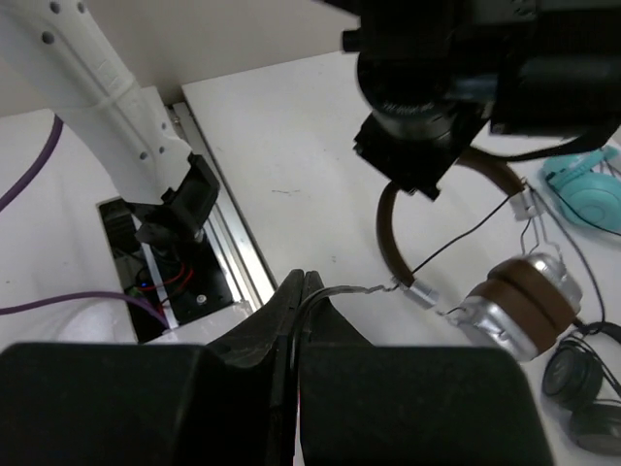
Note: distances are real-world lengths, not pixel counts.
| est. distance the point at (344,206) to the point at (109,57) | 34.9 cm |
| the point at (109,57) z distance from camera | 26.8 cm |
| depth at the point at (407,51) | 15.7 cm |
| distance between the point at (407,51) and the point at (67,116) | 25.7 cm |
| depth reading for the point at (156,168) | 33.0 cm |
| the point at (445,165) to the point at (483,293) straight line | 12.5 cm |
